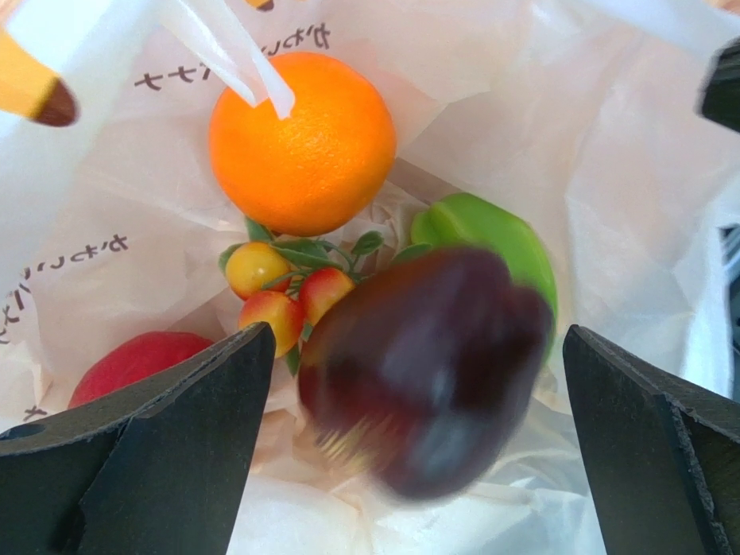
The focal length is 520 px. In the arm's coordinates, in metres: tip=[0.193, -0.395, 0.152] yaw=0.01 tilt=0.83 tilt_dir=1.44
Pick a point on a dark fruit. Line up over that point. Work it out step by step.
Dark fruit: pixel (424, 370)
Going straight down, the gripper lands at: (418, 339)
Gap right in the image ≈ 0.000 m
Gap up in the image ≈ -0.007 m
Image right, in the arm's axes = (cos(yaw), sin(yaw)) = (cos(0.01), sin(0.01)) = (1.000, 0.010)
Image up, in the arm's axes = (-sin(yaw), cos(yaw)) = (-0.010, 1.000)
Move = gap right × image right + gap up × image up = 0.000 × (1.000, 0.010) + (-0.007) × (-0.010, 1.000) = (0.000, -0.007) m
Target = tip + move = (0.193, -0.395) + (0.000, -0.007) = (0.193, -0.402) m
Length of the move = √(0.000² + (-0.007)²) = 0.007 m
Lined up to begin with (within 0.02 m)? 0.007 < 0.02, so yes
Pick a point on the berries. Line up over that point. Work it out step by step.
Berries: pixel (276, 299)
Going straight down, the gripper lands at: (418, 339)
Gap right in the image ≈ -0.047 m
Gap up in the image ≈ 0.006 m
Image right, in the arm's axes = (cos(yaw), sin(yaw)) = (cos(0.01), sin(0.01)) = (1.000, 0.010)
Image up, in the arm's axes = (-sin(yaw), cos(yaw)) = (-0.010, 1.000)
Move = gap right × image right + gap up × image up = -0.047 × (1.000, 0.010) + 0.006 × (-0.010, 1.000) = (-0.047, 0.006) m
Target = tip + move = (0.193, -0.395) + (-0.047, 0.006) = (0.146, -0.389) m
Length of the move = √((-0.047)² + 0.006²) = 0.047 m
Lined up to begin with (within 0.02 m)? 0.047 ≥ 0.02, so no
